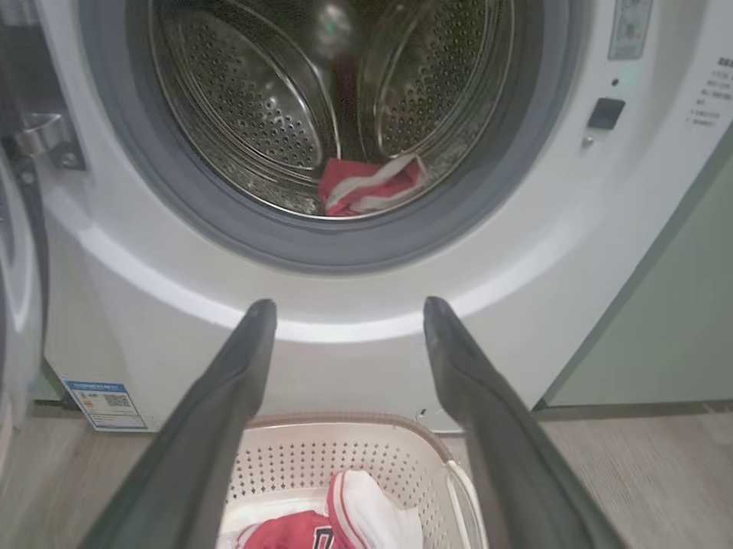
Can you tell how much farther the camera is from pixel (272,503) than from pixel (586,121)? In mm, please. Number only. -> 152
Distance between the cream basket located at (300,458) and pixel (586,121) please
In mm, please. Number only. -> 445
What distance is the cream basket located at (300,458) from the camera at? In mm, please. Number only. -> 434
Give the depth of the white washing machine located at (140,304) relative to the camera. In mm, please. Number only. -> 356
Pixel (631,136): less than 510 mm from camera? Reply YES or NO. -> YES
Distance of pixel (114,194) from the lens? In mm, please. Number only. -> 306
